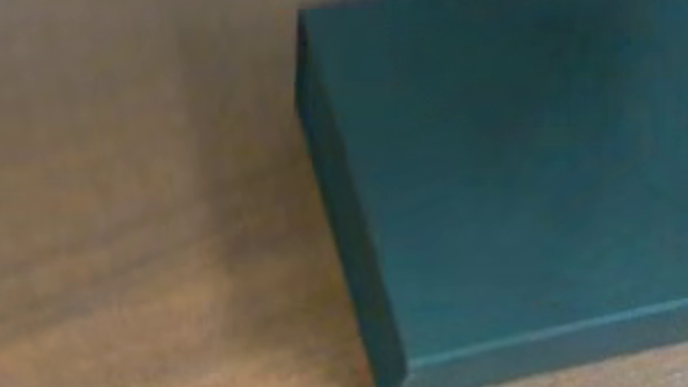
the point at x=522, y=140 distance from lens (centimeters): 33.4
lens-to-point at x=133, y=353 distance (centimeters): 36.0
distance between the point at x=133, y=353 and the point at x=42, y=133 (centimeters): 14.4
